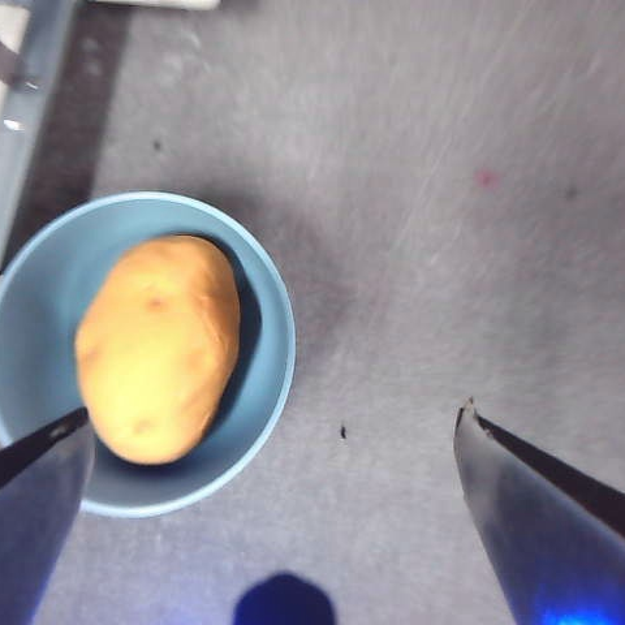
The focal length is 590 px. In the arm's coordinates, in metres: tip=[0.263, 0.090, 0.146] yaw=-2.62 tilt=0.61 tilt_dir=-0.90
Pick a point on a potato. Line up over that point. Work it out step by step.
Potato: pixel (155, 345)
Where the gripper would land: (301, 435)
Offset right in the picture ~ -0.052 m
Offset up in the picture ~ 0.031 m
Picture right, in the arm's axes = (cos(yaw), sin(yaw)) = (cos(-2.62), sin(-2.62)) = (-0.867, -0.498)
Picture up, in the arm's axes = (-sin(yaw), cos(yaw)) = (0.498, -0.867)
Move = offset right * picture right + offset up * picture up = -0.052 * (-0.867, -0.498) + 0.031 * (0.498, -0.867) = (0.061, -0.001) m
Target = tip + move = (0.263, 0.090) + (0.061, -0.001) = (0.324, 0.089) m
Length of the move = sqrt(0.061**2 + (-0.001)**2) = 0.061 m
Lined up to begin with (within 0.02 m)? 0.061 >= 0.02, so no
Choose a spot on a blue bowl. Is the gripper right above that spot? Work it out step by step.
Blue bowl: pixel (46, 292)
Where the gripper would land: (301, 435)
Offset right in the picture ~ -0.108 m
Offset up in the picture ~ 0.057 m
Picture right, in the arm's axes = (cos(yaw), sin(yaw)) = (cos(-2.62), sin(-2.62)) = (-0.867, -0.498)
Picture up, in the arm's axes = (-sin(yaw), cos(yaw)) = (0.498, -0.867)
Move = offset right * picture right + offset up * picture up = -0.108 * (-0.867, -0.498) + 0.057 * (0.498, -0.867) = (0.122, 0.004) m
Target = tip + move = (0.263, 0.090) + (0.122, 0.004) = (0.385, 0.094) m
Length of the move = sqrt(0.122**2 + 0.004**2) = 0.122 m
Lined up (within 0.02 m)? 0.122 >= 0.02, so no
